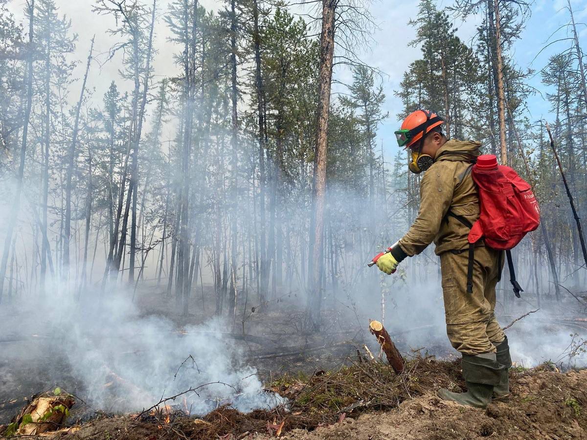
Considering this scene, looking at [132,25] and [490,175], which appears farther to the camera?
[132,25]

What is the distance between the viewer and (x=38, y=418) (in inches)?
135

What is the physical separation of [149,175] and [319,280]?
1783 cm

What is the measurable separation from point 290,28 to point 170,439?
51.2 feet

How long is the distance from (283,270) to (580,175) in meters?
27.9

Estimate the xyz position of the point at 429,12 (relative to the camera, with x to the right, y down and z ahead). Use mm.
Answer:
(7034, -10760, 16734)

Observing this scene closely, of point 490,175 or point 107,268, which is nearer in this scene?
point 490,175

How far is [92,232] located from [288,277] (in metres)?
23.1

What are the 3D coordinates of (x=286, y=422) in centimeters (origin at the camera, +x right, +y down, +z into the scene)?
(-5, 165, 264)

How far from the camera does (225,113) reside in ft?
58.3

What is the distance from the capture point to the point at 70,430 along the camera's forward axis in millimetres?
2828

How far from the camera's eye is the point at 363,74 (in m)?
17.7

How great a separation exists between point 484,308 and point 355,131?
18.2m

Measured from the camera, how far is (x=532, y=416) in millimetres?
2416

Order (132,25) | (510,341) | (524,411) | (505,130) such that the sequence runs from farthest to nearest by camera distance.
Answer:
(132,25), (505,130), (510,341), (524,411)

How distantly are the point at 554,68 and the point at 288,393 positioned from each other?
1046 cm

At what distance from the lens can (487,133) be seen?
15.1m

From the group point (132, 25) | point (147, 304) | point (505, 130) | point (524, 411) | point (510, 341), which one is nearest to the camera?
point (524, 411)

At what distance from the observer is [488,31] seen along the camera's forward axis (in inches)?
505

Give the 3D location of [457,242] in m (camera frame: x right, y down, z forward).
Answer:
(1.40, 0.19, 2.76)

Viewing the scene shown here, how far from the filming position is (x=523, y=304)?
14.9 m

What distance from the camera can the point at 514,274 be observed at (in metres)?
3.13

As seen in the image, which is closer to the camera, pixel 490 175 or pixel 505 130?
pixel 490 175
